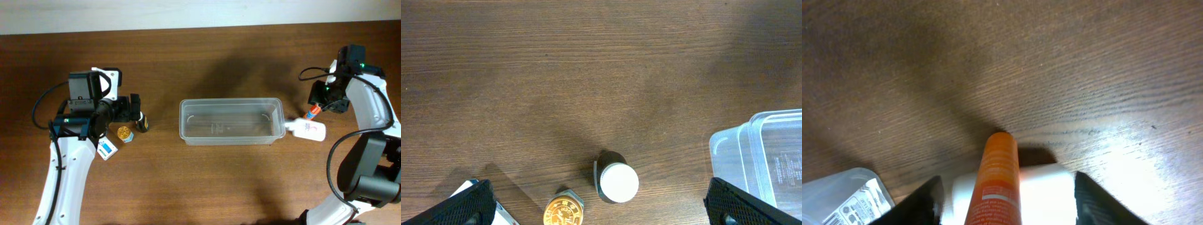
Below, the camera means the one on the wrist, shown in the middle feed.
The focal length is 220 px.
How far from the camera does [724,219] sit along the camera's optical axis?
0.082 meters

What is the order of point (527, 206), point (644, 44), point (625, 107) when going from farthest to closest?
point (644, 44) > point (625, 107) > point (527, 206)

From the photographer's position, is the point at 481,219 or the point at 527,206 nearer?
the point at 481,219

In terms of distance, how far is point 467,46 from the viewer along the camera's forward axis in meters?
0.306

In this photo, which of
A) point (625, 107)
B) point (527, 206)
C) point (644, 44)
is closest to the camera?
point (527, 206)

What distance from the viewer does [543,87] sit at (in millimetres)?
301

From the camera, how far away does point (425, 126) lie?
0.278m

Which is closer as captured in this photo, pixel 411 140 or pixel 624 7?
pixel 411 140

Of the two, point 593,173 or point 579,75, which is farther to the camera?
point 579,75

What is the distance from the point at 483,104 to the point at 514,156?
0.082m

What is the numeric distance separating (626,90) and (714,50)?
0.154m

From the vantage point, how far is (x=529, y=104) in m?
0.294

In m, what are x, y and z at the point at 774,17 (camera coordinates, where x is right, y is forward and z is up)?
(0.282, 0.355, 0.156)

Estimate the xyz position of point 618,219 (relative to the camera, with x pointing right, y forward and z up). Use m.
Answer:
(0.021, 0.271, -0.133)

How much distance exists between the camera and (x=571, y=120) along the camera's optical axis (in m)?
0.294

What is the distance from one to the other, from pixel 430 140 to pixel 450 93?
6.5cm

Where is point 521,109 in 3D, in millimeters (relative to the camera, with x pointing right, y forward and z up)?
(-107, 292, 4)

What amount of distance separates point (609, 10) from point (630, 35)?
53 millimetres

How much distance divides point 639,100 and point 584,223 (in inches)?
6.87

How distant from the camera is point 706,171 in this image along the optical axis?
0.292 meters

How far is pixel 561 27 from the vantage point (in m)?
0.323

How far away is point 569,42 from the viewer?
319mm

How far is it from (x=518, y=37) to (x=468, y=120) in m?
0.134
